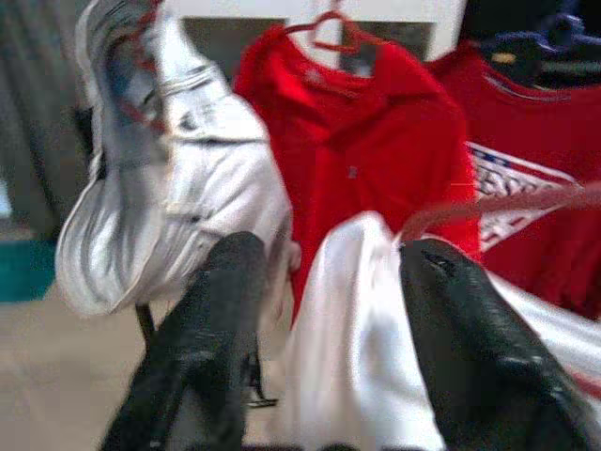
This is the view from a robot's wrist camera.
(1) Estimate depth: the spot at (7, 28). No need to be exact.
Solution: around 1049 mm
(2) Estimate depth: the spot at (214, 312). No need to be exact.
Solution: around 68 mm
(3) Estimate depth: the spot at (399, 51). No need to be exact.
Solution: around 392 mm
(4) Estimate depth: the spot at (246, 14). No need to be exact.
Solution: around 890 mm
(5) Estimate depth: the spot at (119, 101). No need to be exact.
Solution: around 504 mm
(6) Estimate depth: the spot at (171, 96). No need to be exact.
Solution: around 395 mm
